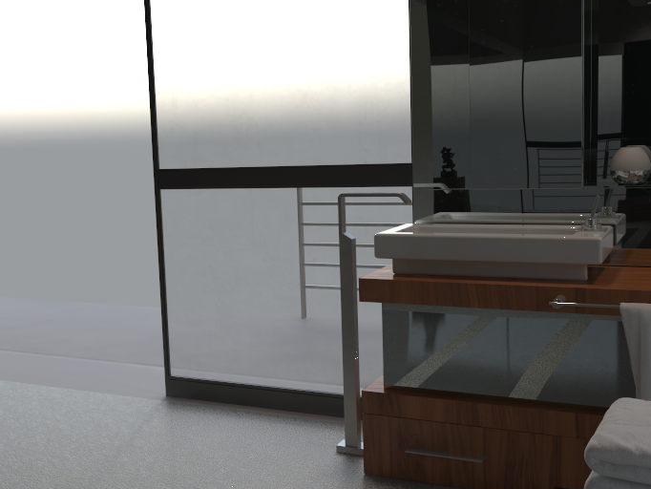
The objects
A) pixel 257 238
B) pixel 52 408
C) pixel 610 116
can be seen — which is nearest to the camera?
pixel 610 116

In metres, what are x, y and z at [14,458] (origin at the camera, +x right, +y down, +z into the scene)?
(-1.21, 0.84, 3.24)

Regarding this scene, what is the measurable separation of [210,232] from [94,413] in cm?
289

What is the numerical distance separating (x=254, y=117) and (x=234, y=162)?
373mm

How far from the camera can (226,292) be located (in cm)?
636

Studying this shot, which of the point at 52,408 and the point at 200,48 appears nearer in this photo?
the point at 52,408

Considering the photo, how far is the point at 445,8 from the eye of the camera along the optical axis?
3.18 metres

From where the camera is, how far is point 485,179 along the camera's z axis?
10.4ft

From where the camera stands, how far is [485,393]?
2.87 metres

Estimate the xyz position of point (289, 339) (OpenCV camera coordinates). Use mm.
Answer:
(-406, 1069, 9526)

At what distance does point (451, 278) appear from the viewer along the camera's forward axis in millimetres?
2885

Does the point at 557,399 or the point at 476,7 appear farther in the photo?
the point at 476,7

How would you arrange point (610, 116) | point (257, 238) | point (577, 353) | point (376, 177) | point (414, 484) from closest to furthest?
1. point (577, 353)
2. point (414, 484)
3. point (610, 116)
4. point (376, 177)
5. point (257, 238)

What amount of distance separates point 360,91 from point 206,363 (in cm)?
431

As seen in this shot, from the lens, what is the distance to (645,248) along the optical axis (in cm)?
300

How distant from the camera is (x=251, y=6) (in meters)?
6.29

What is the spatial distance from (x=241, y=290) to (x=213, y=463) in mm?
3319

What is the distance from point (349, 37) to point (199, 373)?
14.7 ft

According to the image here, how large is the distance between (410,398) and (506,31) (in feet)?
4.42

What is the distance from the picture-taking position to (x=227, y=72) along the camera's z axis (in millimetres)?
6456

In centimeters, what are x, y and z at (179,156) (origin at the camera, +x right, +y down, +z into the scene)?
(-114, -69, 658)

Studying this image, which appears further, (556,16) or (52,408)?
(52,408)

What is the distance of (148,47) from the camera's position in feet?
12.5
